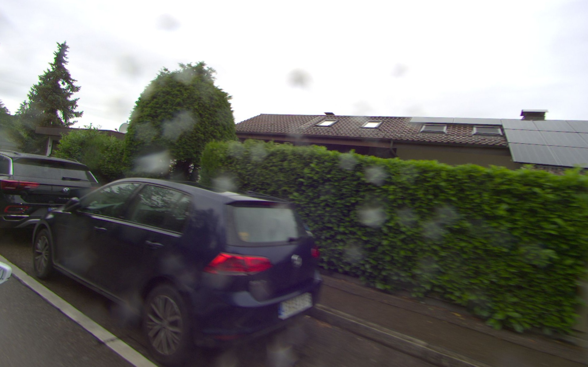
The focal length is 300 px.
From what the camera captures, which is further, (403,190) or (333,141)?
(333,141)

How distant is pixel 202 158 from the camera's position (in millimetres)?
8201

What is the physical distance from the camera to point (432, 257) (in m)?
4.34

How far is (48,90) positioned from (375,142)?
1911 cm

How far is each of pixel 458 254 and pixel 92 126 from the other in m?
12.0

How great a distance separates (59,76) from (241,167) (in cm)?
1900

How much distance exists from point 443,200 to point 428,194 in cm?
22

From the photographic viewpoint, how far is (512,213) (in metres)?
3.98

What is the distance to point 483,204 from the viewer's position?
4.13m

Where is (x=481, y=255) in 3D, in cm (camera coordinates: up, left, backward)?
(-84, -254, -411)

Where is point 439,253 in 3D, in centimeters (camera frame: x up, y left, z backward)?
(-85, -206, -430)

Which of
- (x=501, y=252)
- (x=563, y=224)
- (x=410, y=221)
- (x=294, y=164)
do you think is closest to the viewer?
(x=563, y=224)

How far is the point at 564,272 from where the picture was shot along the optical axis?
365cm

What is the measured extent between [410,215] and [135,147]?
740 centimetres

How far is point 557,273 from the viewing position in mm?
3714

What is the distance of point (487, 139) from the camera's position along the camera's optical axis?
1123 cm

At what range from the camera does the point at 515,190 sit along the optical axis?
3.95 meters

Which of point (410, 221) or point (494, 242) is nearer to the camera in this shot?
point (494, 242)

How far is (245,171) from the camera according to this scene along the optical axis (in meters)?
6.33

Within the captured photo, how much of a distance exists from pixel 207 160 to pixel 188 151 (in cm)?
147

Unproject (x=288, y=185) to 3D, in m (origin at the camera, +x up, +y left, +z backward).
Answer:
(0.11, 0.14, -5.77)

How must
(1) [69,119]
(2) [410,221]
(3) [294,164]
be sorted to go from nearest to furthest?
1. (2) [410,221]
2. (3) [294,164]
3. (1) [69,119]

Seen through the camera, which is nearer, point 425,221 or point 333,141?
point 425,221
